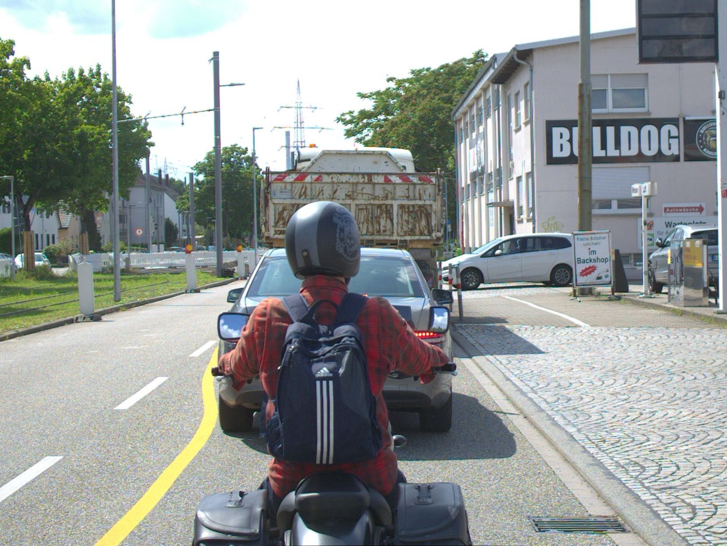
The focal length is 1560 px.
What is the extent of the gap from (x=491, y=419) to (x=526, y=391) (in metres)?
2.21

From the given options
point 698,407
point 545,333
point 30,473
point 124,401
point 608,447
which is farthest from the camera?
point 545,333

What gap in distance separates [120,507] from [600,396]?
6.74 metres

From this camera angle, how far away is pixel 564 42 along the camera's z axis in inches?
1935

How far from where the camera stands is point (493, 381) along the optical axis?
17028mm

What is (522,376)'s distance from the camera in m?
17.1

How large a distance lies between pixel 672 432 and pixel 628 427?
0.52 meters

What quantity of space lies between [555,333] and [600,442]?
12378mm

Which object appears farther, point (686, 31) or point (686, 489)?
point (686, 31)

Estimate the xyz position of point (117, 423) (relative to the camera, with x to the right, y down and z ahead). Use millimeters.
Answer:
(-2076, 1255, 13149)

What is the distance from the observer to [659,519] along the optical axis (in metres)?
8.56

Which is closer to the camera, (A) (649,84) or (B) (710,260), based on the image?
(B) (710,260)

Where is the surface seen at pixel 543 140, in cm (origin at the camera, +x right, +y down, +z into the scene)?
(594, -433, 5138)

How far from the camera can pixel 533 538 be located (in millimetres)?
8117

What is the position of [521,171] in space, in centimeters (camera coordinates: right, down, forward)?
(604, -385, 5936)

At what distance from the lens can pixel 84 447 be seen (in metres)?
11.7

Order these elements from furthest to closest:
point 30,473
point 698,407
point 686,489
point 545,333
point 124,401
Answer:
point 545,333 > point 124,401 > point 698,407 > point 30,473 > point 686,489

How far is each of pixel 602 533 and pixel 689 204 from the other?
1657 inches

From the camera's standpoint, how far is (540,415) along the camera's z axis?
1366 centimetres

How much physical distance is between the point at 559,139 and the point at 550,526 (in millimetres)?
41576

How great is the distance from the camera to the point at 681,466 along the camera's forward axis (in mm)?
10212

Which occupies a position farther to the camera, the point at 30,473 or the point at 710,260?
the point at 710,260

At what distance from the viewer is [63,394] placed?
15.7 metres
